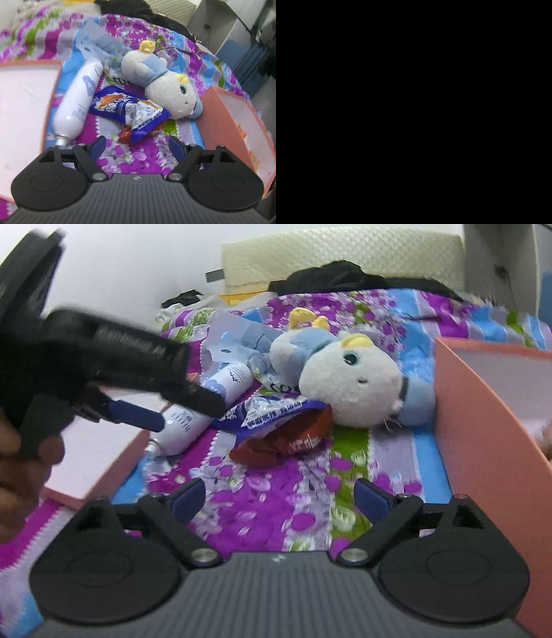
How far into the scene is the surface at x=118, y=93, counting from the camera, in m? Answer in JSON.
Answer: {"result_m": 0.328}
How much farther from the camera is the surface at x=192, y=125 than the surface at x=148, y=112, in m? Answer in JSON.
Answer: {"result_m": 0.105}
Which has the larger depth value, the surface at x=84, y=43 or the red-brown foil snack wrapper at pixel x=126, y=135? Answer in JSON.
Answer: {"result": "surface at x=84, y=43"}
camera to the surface at x=40, y=44 longer than camera to the surface at x=220, y=15? Answer in JSON.
Answer: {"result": false}
Could you estimate how far the surface at x=172, y=73 is from the camera, in m? Answer in JSON.
Answer: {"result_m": 0.300}
If you stretched a string from the surface at x=40, y=44 straight to the red-brown foil snack wrapper at pixel x=126, y=135, how long would it be, in m? Answer in JSON.
Answer: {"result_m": 0.459}
distance the surface at x=84, y=43 and the surface at x=172, y=73
(Unit: m) Answer in JSON.
Answer: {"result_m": 0.250}
